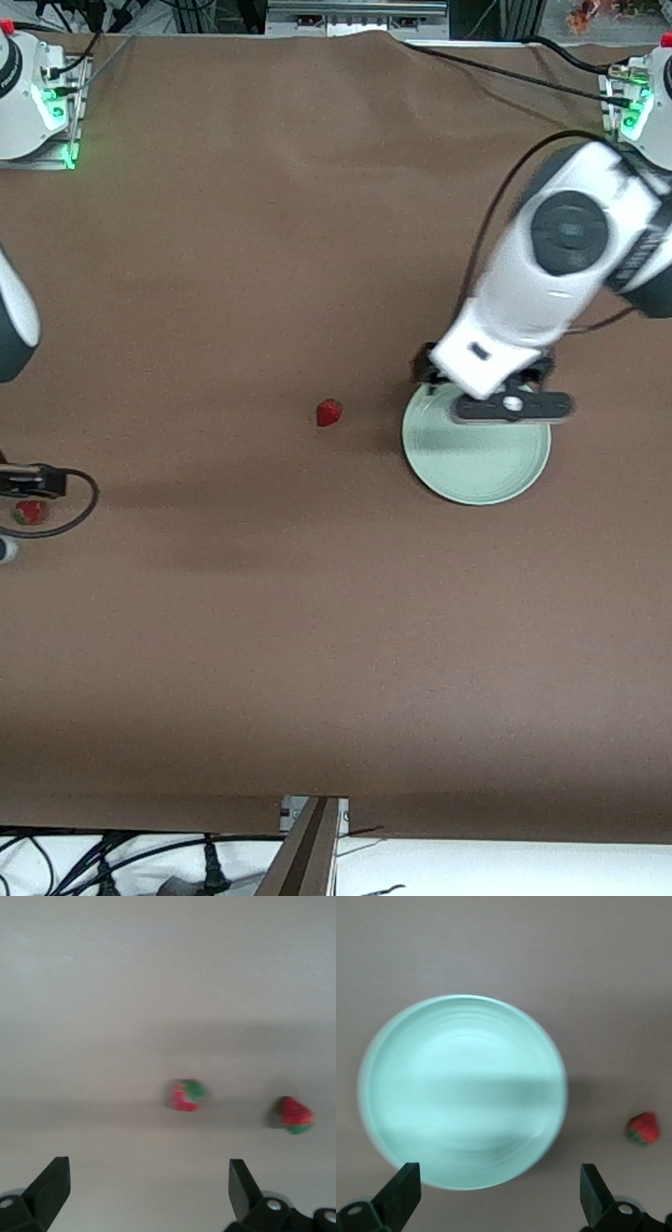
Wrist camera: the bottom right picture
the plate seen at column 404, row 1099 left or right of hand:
Left.
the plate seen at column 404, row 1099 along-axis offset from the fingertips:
12 cm.
